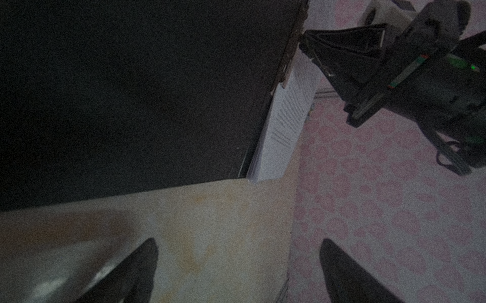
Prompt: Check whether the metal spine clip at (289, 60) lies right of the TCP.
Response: Yes.

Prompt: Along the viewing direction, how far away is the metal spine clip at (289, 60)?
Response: The camera is separated from the metal spine clip at (289, 60) by 8.3 inches.

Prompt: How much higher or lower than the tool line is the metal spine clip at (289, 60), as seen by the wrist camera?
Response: For the arm to point straight at the metal spine clip at (289, 60), its up/down shift in the gripper's own frame is 3.5 inches up.

